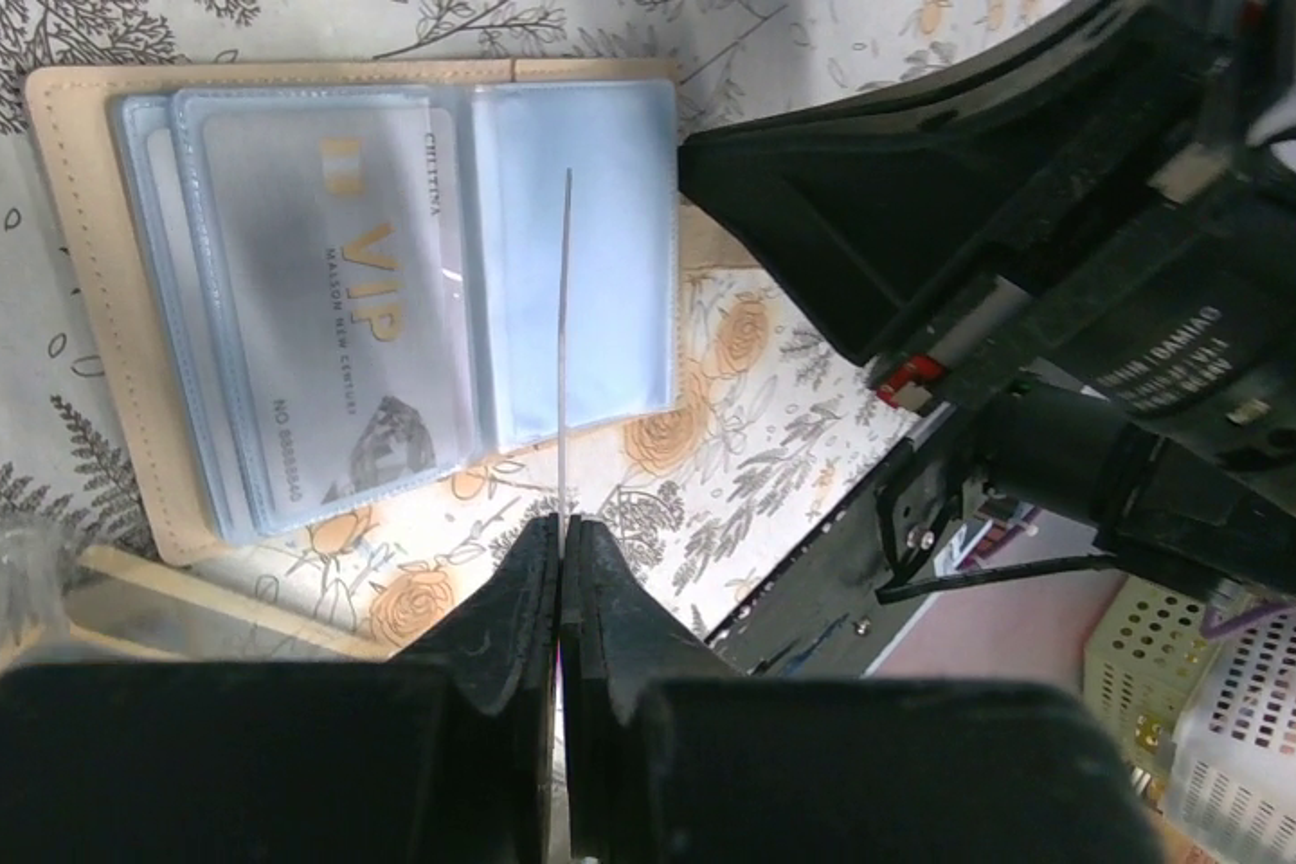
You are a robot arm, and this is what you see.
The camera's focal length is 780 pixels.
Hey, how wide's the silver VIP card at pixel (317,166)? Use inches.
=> 2.4 in
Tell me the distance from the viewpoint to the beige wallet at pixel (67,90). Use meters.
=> 0.141 m
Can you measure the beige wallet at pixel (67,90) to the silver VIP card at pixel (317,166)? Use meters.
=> 0.047 m
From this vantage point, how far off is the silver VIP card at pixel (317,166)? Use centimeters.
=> 17.1 cm
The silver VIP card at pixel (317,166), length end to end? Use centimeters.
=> 9.9 cm
